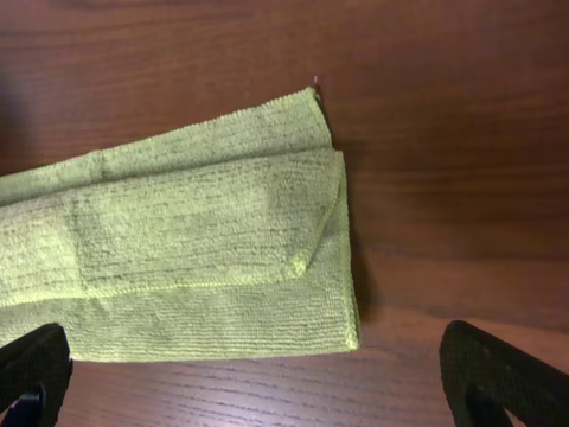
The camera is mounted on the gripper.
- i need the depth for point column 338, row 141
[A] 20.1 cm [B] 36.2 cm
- A
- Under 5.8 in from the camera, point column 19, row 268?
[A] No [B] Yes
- A
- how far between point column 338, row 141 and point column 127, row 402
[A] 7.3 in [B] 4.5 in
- A
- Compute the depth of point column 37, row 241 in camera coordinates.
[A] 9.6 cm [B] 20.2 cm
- B
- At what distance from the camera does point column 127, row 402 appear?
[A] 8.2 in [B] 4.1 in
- A
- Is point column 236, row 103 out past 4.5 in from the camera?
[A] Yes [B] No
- A
